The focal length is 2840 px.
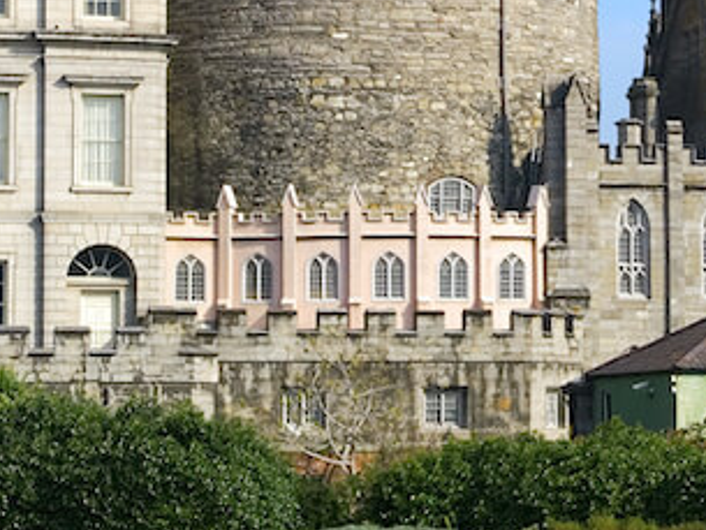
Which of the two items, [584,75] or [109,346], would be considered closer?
[109,346]

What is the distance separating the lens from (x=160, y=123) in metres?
63.3

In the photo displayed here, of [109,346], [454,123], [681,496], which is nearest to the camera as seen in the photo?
[681,496]

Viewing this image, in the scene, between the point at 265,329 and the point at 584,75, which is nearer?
the point at 265,329

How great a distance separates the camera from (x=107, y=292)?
2477 inches

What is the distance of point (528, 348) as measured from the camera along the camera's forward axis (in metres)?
59.5

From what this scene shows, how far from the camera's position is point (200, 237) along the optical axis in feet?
212

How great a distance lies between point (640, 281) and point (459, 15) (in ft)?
26.3

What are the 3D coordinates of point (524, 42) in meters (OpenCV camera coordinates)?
(4.20, -5.46, 69.55)

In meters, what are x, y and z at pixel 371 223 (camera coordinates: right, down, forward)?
(0.42, -0.94, 64.39)

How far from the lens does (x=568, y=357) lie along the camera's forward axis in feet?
197

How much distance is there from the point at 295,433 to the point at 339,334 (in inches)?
95.6

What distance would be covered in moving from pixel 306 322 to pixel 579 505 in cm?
1852

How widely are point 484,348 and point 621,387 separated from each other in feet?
11.0

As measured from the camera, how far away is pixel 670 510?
4226cm

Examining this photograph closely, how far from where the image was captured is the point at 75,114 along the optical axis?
63.2 metres

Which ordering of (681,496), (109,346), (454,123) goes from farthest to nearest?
(454,123) → (109,346) → (681,496)

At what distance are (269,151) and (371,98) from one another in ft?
8.99

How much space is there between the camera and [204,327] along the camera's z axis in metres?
58.6

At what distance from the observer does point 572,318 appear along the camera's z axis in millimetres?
60296

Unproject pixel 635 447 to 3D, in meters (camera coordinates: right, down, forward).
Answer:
(4.36, 2.83, 43.85)

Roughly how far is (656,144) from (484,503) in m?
24.4

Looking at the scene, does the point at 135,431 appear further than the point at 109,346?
No
